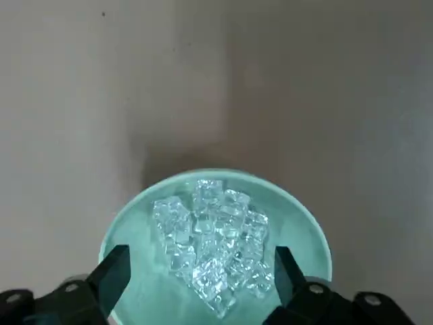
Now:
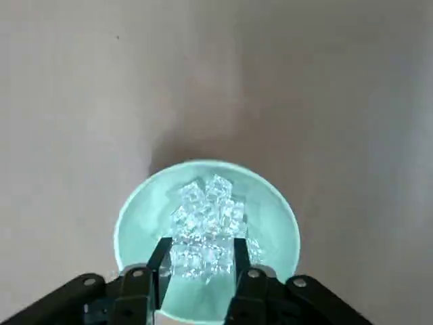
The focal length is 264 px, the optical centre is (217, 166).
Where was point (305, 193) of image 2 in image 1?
[331, 206]
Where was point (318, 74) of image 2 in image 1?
[352, 61]
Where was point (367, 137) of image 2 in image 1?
[409, 140]
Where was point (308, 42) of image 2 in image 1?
[341, 20]
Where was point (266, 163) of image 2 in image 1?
[285, 171]
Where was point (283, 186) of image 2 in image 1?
[305, 198]
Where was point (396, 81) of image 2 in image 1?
out of view
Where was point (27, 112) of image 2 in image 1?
out of view
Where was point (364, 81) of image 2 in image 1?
[408, 70]
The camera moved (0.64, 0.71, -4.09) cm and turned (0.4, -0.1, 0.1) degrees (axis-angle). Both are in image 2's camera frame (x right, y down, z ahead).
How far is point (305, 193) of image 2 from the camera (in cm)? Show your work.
Same point in image 1: (331, 206)
Lens distortion: small
Corrected for the turn = (331, 206) rotated by (-0.4, 0.1, -0.1) degrees = (332, 208)
Disparity in x = 332 - 305 = 27 px
Pixels from centre = 332 - 217 = 115 px
Depth = (focal length * move right - pixels from centre * move ahead) / disparity = (264 * 0.64 - 115 * (-4.09)) / 27 = (168.96 - (-470.35)) / 27 = 639.31 / 27 = 23.7 cm
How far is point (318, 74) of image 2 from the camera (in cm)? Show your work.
Same point in image 1: (352, 61)
Lens distortion: small
Corrected for the turn = (352, 61) rotated by (-0.4, 0.1, -0.1) degrees = (352, 63)
Disparity in x = 352 - 318 = 34 px
Pixels from centre = 352 - 217 = 135 px
Depth = (focal length * move right - pixels from centre * move ahead) / disparity = (264 * 0.64 - 135 * (-4.09)) / 34 = (168.96 - (-552.15)) / 34 = 721.11 / 34 = 21.2 cm
